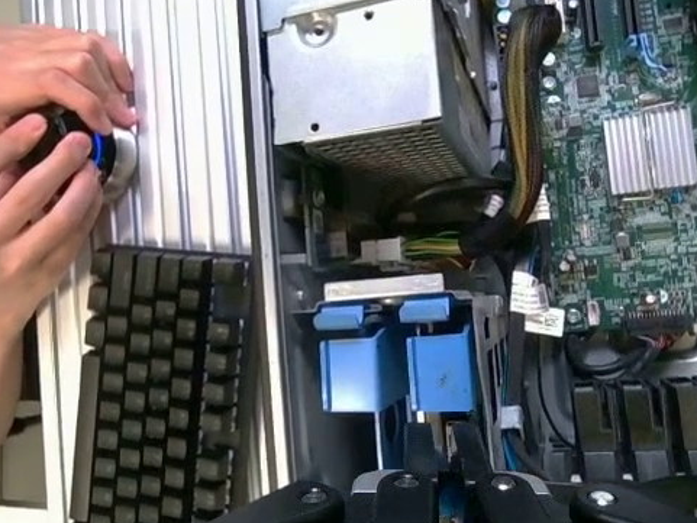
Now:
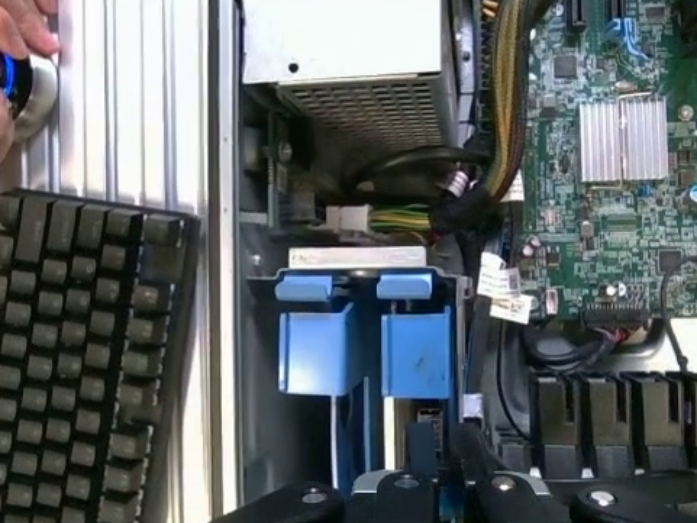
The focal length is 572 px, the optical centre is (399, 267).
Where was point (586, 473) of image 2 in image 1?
[626, 477]
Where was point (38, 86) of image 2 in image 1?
[121, 154]
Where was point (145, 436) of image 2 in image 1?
[226, 460]
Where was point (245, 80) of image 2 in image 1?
[276, 142]
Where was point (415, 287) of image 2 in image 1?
[433, 311]
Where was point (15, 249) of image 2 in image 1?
[109, 298]
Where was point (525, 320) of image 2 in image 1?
[559, 333]
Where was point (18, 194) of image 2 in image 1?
[109, 250]
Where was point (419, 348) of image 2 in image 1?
[441, 365]
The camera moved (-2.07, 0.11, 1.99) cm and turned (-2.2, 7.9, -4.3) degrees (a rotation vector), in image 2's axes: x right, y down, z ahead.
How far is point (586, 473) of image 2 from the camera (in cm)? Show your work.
In image 1: (626, 477)
Lens distortion: small
Without the rotation = (626, 477) rotated by (2.2, -7.9, 4.3) degrees = (522, 457)
Shift in x = 522 - 586 = -64 px
Pixels from centre = 522 - 399 = 123 px
Depth = (focal length * move right - pixels from centre * move ahead) / shift = (572 * (-2.07) - 123 * 1.99) / (-64) = (-1184.04 - 244.77) / (-64) = -1428.81 / (-64) = 22.3 cm
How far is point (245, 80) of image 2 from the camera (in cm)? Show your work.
In image 1: (276, 142)
Lens distortion: small
Without the rotation = (276, 142) rotated by (2.2, -7.9, 4.3) degrees = (200, 101)
Shift in x = 200 - 245 = -45 px
Pixels from centre = 200 - 399 = -199 px
Depth = (focal length * move right - pixels from centre * move ahead) / shift = (572 * (-2.07) - (-199) * 1.99) / (-45) = (-1184.04 - (-396.01)) / (-45) = -788.03 / (-45) = 17.5 cm
